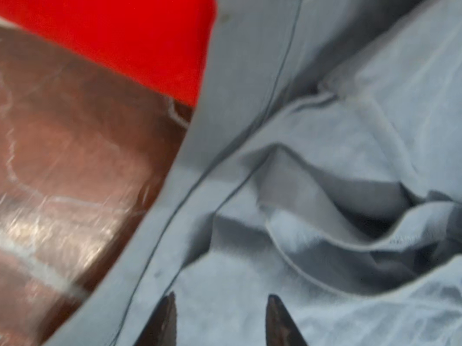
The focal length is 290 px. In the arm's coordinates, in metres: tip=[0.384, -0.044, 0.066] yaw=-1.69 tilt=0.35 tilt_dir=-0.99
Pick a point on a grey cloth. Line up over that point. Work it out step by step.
Grey cloth: at (353, 193)
Spot straight below the gripper: (191, 241)
Error right in the picture ≈ 0.078 m
Error up in the picture ≈ 0.017 m
Picture right, in the arm's axes = (cos(yaw), sin(yaw)) = (cos(-1.69), sin(-1.69)) = (-0.119, -0.993)
Picture up, in the arm's axes = (-sin(yaw), cos(yaw)) = (0.993, -0.119)
Move = error right · picture right + error up · picture up = 0.078 · (-0.119, -0.993) + 0.017 · (0.993, -0.119) = (0.008, -0.079) m
Goal = tip + move = (0.384, -0.044) + (0.008, -0.079) = (0.392, -0.123) m
Distance to move = √(0.008² + (-0.079)²) = 0.079 m
Already lined up (within 0.02 m)? 0.079 ≥ 0.02, so no
